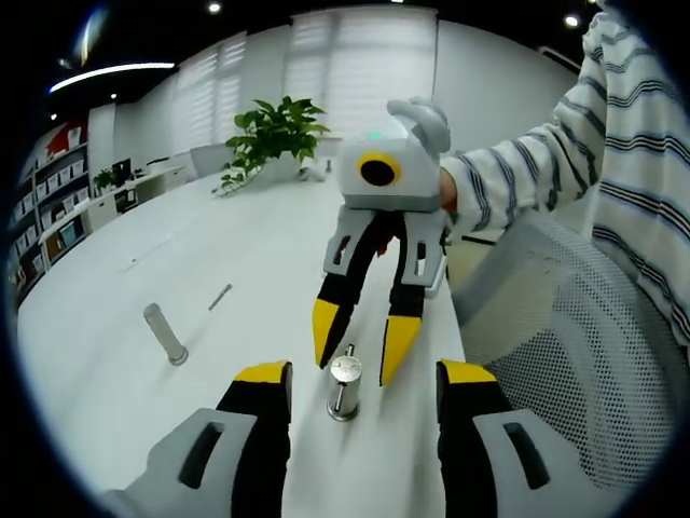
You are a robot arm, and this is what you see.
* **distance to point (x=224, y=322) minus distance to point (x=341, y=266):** 5.0 centimetres
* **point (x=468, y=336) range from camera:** 28.3 centimetres
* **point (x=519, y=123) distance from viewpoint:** 165.2 centimetres
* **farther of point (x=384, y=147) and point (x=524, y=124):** Point (x=524, y=124)
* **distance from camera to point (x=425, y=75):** 168.4 centimetres
